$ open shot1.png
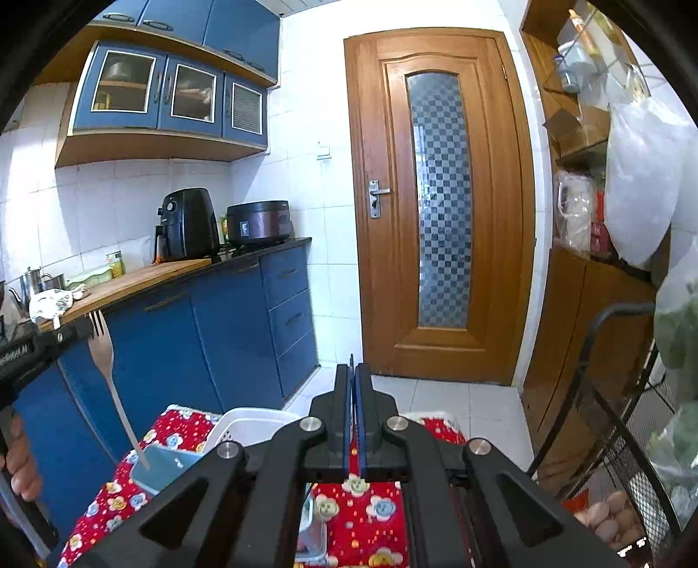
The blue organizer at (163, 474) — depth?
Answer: 0.207 meters.
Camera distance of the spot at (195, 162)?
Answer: 1.132 meters.
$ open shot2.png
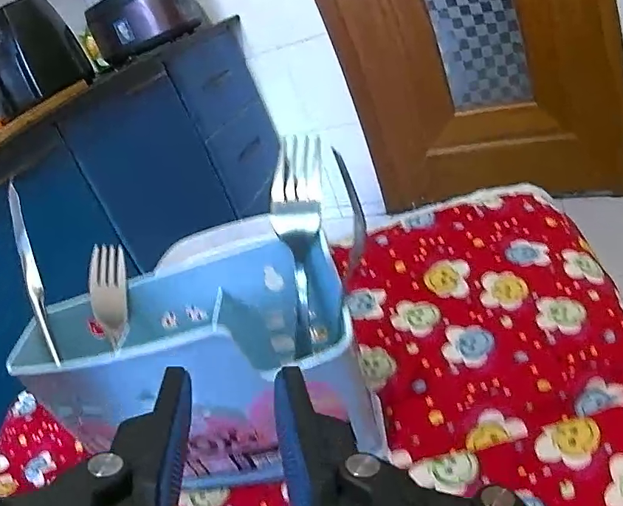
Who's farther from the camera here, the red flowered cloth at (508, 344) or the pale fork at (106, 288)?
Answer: The red flowered cloth.
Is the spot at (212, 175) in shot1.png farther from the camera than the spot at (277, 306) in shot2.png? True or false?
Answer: True.
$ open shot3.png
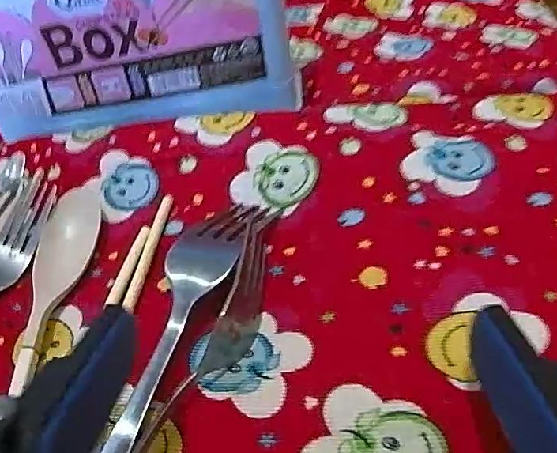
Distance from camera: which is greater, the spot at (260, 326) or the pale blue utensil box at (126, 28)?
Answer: The pale blue utensil box at (126, 28).
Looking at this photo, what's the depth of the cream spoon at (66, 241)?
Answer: 0.191 meters.
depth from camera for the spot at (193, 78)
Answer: 0.235 meters.
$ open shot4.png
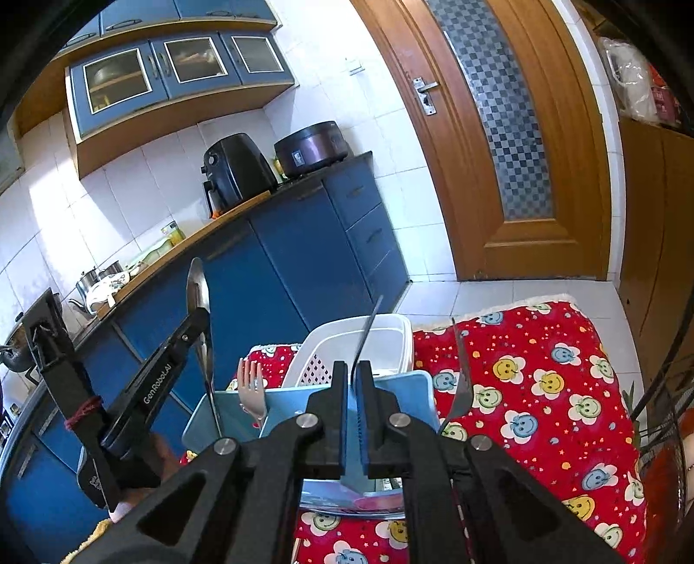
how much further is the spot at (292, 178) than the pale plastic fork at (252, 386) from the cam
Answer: 0.911 meters.
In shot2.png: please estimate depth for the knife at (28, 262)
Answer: 0.259 meters.
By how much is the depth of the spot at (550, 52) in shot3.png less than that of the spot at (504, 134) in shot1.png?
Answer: 0.621 meters.
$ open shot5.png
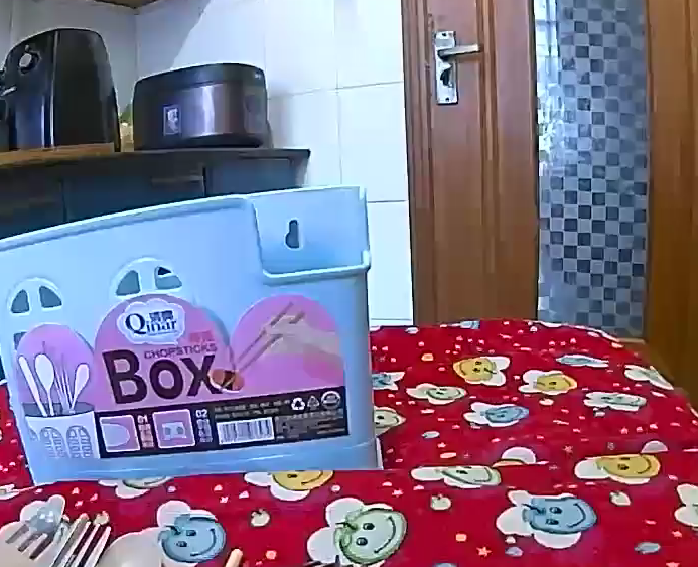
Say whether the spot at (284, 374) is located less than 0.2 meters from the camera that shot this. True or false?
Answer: False.
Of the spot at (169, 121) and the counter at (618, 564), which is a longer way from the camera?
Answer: The spot at (169, 121).
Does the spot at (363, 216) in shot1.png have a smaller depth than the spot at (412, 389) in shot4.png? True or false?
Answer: False.
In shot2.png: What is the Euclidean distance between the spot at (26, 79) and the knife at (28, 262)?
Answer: 0.815 meters.
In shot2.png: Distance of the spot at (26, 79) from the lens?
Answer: 0.814 meters.
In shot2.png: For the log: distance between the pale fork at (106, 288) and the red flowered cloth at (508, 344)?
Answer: 0.268 meters.
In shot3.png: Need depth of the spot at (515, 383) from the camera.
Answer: 0.086 meters.
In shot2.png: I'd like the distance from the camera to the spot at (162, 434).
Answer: 0.085 meters.
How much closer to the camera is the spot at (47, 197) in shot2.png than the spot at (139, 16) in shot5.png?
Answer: 0.976 meters.
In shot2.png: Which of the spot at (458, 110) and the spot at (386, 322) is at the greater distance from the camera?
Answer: The spot at (458, 110).
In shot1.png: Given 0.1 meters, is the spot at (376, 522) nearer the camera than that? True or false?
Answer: False.
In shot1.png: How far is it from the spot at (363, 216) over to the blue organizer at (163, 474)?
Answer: 1.226 meters.
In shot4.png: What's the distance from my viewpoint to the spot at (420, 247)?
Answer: 1.386 meters.
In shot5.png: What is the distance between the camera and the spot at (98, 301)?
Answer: 0.265 meters.
